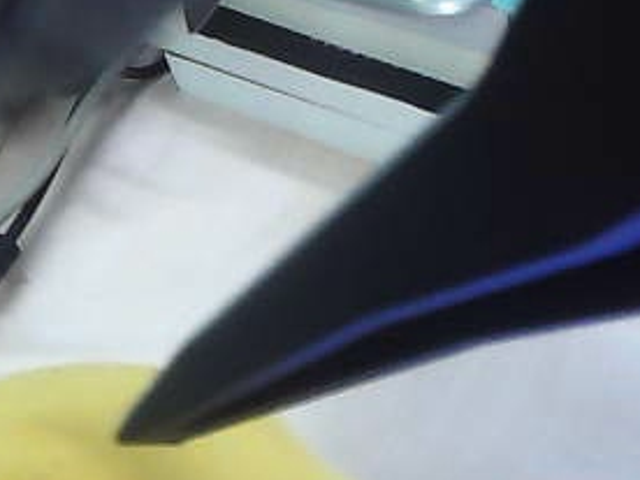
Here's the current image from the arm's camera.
nearest pick (the spot at (137,22), the spot at (332,330)) - The spot at (332,330).
nearest pick (the spot at (360,137), the spot at (578,121)) - The spot at (578,121).
nearest pick (the spot at (513,96), the spot at (304,418)) - The spot at (513,96).
Euclidean the spot at (137,22)–the spot at (360,137) - 360 millimetres.
